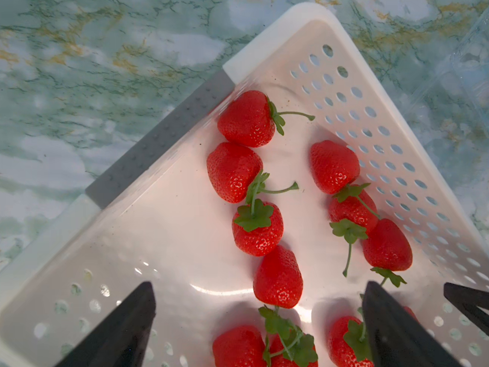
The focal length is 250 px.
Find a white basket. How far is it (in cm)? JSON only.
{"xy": [160, 237], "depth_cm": 19.9}
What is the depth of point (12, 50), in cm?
17.0
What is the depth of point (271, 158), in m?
0.218
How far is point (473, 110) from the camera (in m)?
0.274
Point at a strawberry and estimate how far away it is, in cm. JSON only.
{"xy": [238, 347], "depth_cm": 19.9}
